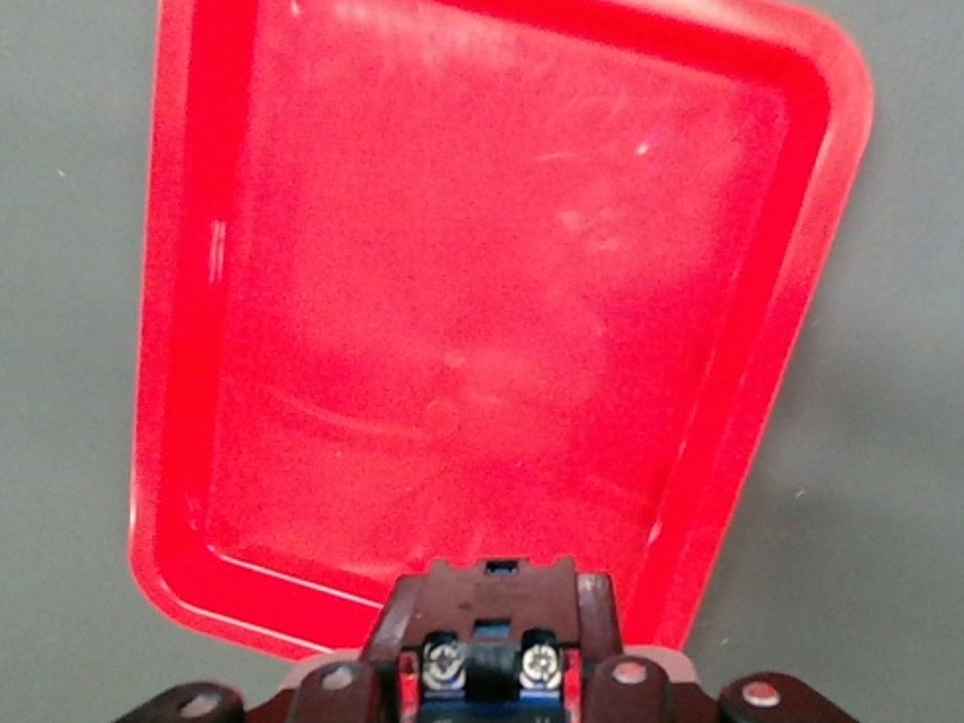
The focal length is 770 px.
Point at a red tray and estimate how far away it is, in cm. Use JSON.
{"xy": [496, 200], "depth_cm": 31.9}
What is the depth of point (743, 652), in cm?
37.1
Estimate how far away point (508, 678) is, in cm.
11.8
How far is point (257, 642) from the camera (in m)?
0.371
